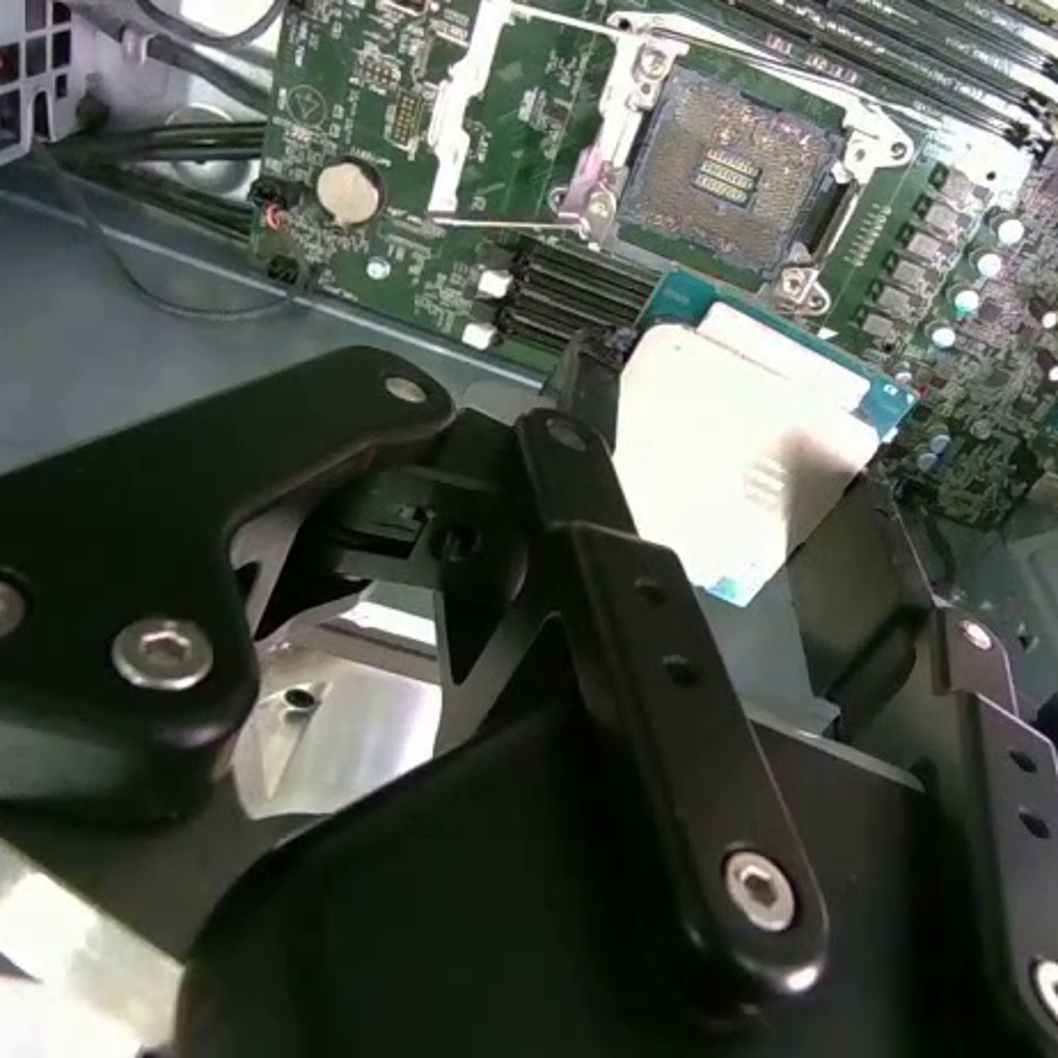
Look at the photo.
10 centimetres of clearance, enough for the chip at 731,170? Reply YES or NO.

YES.

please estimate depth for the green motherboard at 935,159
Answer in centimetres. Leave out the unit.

28.8

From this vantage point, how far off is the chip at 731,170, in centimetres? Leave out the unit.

29.1

